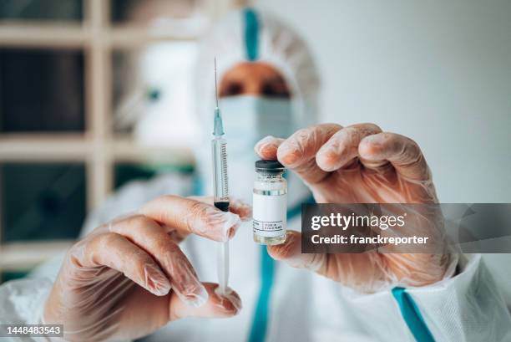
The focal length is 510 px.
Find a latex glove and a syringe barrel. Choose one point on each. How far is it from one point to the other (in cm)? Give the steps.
Latex glove: at (361, 182), depth ~ 31.5 cm
Syringe barrel: at (220, 170), depth ~ 29.6 cm
Difference across the image ~ 8.6 cm
Depth difference = 31.5 - 29.6 = 1.9 cm
Distance = sqrt(difference across the image**2 + depth difference**2) = sqrt(8.6**2 + 1.9**2) = 8.8 cm
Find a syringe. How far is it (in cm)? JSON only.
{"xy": [220, 187], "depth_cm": 29.7}
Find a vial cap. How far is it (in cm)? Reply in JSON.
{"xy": [269, 165], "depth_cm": 27.5}
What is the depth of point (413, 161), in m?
0.283
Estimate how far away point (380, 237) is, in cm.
31.7
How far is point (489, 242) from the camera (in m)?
0.319
